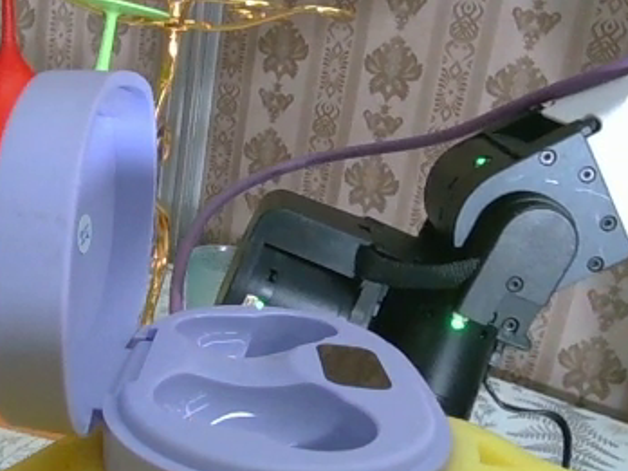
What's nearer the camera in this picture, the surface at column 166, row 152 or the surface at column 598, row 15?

the surface at column 598, row 15

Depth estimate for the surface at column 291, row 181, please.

88.1 cm

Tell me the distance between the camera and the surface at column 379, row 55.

80.2 cm

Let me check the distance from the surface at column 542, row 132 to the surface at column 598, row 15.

47.9 cm

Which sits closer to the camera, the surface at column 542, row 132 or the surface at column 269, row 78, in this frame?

the surface at column 542, row 132

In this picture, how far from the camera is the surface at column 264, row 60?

86.4 cm

